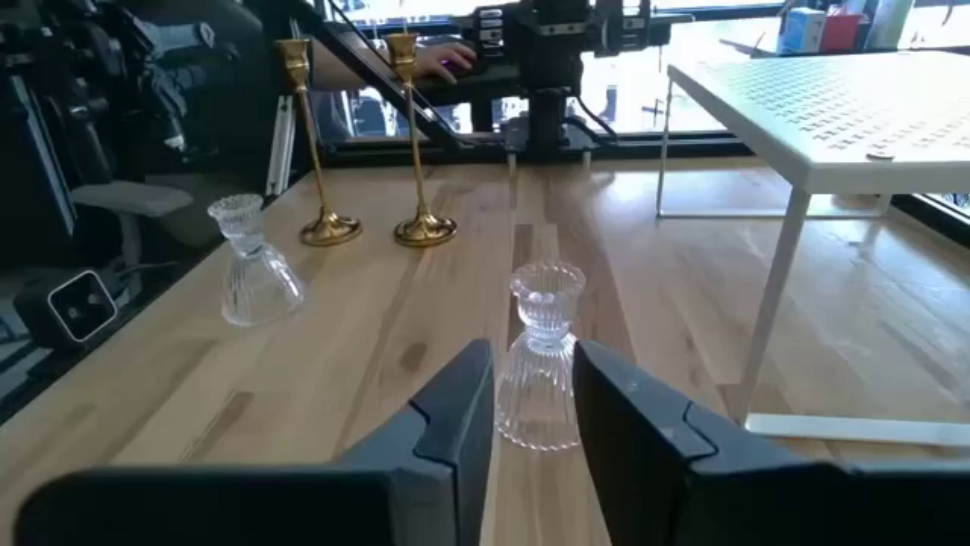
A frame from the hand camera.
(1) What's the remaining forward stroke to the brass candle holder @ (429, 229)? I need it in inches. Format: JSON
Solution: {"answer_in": 15.7}
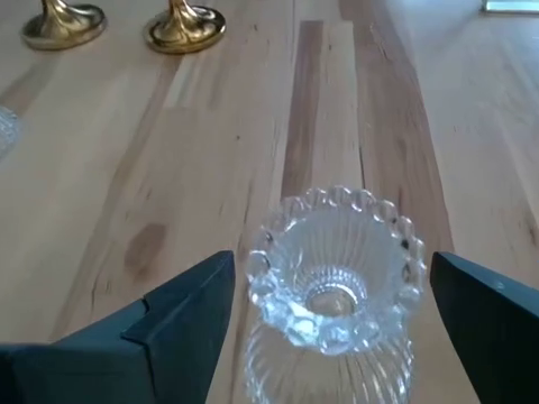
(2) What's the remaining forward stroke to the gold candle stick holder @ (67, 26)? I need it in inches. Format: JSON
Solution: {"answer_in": 9.2}
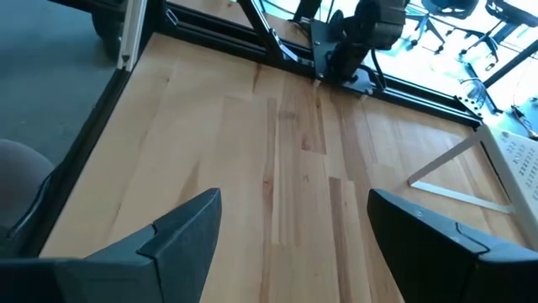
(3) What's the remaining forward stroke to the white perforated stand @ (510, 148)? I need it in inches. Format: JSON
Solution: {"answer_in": 8.9}
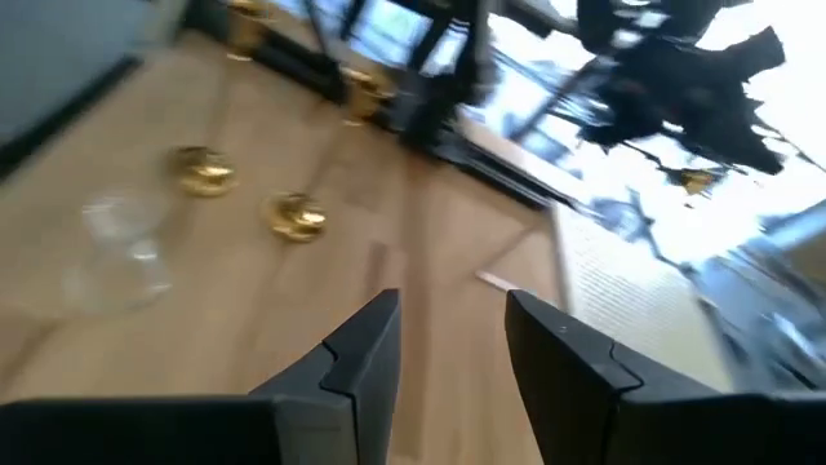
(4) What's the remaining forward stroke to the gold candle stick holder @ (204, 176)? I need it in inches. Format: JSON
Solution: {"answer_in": 12.7}
